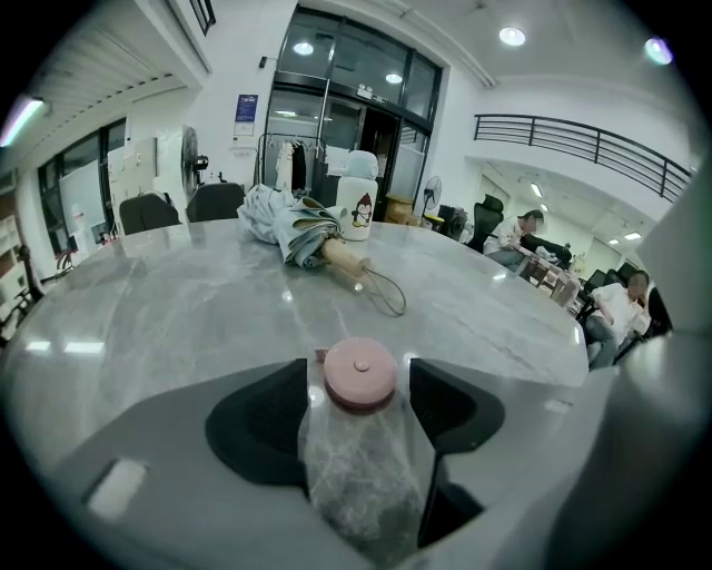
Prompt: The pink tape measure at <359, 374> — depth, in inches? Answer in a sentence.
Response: Seen from the camera, the pink tape measure at <359, 374> lies at a depth of 3.9 in.

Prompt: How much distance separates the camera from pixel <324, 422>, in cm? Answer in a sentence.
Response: From the viewpoint of this photo, pixel <324, 422> is 8.2 cm away.

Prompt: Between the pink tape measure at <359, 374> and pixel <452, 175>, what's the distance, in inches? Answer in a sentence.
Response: The direct distance between the pink tape measure at <359, 374> and pixel <452, 175> works out to 191.4 in.

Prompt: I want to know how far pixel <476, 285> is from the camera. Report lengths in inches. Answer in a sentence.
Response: The distance between the lens and pixel <476, 285> is 10.8 in.

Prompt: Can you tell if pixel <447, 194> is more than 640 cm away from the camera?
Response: No

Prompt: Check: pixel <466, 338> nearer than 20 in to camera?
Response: Yes

